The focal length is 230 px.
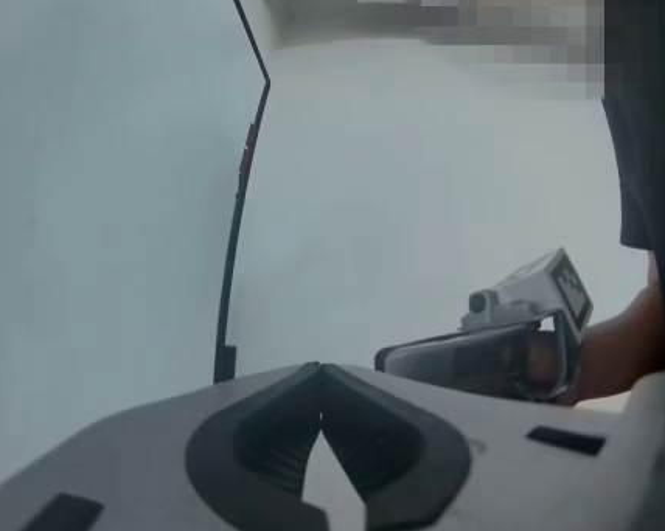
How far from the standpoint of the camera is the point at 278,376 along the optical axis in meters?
0.097

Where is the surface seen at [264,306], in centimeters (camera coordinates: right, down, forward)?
(-21.4, 13.3, 72.4)

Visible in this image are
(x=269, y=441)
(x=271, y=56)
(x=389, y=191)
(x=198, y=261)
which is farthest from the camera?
(x=271, y=56)

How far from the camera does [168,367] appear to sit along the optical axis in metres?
0.222

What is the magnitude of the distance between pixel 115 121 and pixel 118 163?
0.131 ft

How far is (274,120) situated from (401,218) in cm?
72.8

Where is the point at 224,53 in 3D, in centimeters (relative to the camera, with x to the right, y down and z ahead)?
(-17.7, -35.2, 27.8)

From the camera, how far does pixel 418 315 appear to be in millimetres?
672

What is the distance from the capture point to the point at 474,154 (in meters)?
0.789

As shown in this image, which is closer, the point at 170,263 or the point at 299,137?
the point at 170,263

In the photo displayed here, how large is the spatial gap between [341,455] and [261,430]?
5.2 cm

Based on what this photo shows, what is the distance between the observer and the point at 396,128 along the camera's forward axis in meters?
0.852

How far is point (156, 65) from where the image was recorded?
0.164 meters

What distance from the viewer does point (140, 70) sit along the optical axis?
148 mm

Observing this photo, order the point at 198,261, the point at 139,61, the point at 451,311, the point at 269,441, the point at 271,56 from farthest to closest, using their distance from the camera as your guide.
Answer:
1. the point at 271,56
2. the point at 451,311
3. the point at 198,261
4. the point at 139,61
5. the point at 269,441

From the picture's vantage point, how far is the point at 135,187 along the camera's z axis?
176 millimetres

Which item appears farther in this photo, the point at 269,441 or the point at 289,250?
the point at 289,250

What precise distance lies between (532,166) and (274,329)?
3.841ft

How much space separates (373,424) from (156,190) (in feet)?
0.898

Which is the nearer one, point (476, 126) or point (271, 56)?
point (476, 126)

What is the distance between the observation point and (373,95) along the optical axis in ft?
3.005

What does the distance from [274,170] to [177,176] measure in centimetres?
67.8

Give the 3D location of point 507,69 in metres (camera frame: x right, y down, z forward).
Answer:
(1.041, -1.118, 0.919)
